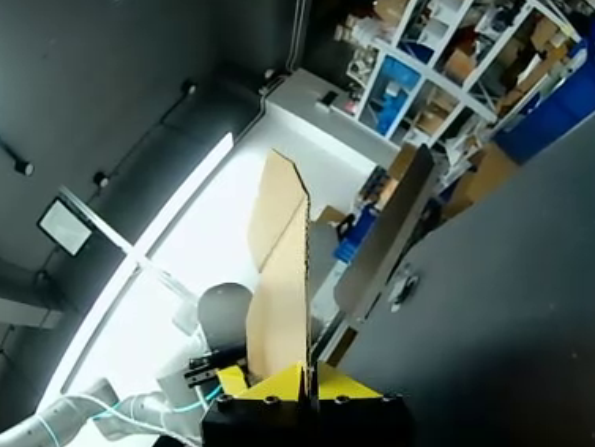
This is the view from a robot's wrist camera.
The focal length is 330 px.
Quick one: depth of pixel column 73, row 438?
0.49 m
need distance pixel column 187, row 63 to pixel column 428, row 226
3.09 m
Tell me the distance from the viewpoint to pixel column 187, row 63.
3.35 m
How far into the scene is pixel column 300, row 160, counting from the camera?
3.88 m
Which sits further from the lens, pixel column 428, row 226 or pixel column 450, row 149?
pixel column 450, row 149
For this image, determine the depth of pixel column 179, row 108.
3.75 m
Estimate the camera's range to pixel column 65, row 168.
2.66 m
